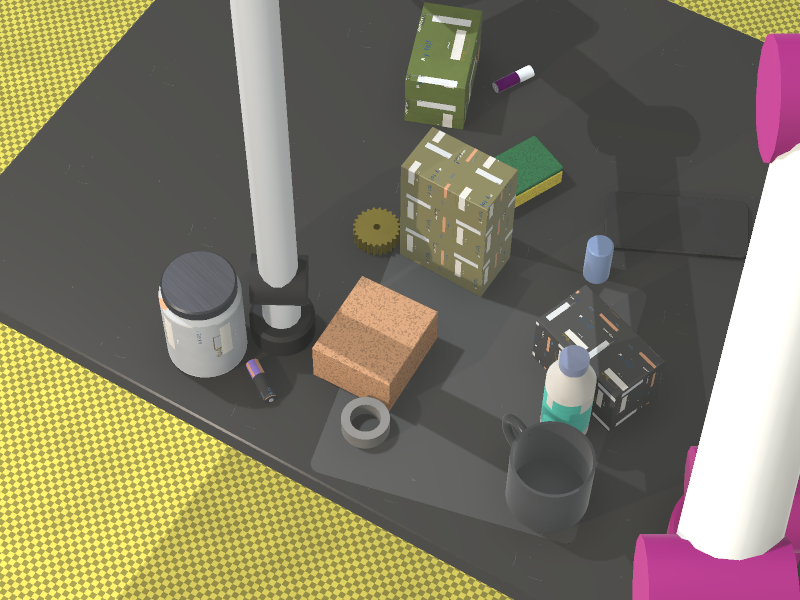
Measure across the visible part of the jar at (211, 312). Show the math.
Physical size ≈ 8.3 cm
Edge pixels: (162, 319), (243, 309)
Apparent size = √((243 − 162)² + (319 − 309)²) = 82 px
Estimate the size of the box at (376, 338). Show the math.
Physical size ≈ 11.3 cm
Edge pixels: (350, 391), (398, 294)
Apparent size = √((398 − 350)² + (391 − 294)²) = 108 px
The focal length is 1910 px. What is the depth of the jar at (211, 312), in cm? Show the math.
Depth = focal length × physical size ÷ apparent size = 1910 × 8.3 ÷ 82 = 193.3 cm
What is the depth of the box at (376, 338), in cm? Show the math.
Depth = focal length × physical size ÷ apparent size = 1910 × 11.3 ÷ 108 = 199.8 cm
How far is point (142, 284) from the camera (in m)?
2.076
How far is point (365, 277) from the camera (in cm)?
201.8
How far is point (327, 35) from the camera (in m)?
2.272
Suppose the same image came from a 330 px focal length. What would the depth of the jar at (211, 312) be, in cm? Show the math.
Depth = focal length × physical size ÷ apparent size = 330 × 8.3 ÷ 82 = 33.4 cm
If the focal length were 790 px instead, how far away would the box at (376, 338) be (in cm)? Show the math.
Depth = focal length × physical size ÷ apparent size = 790 × 11.3 ÷ 108 = 82.7 cm
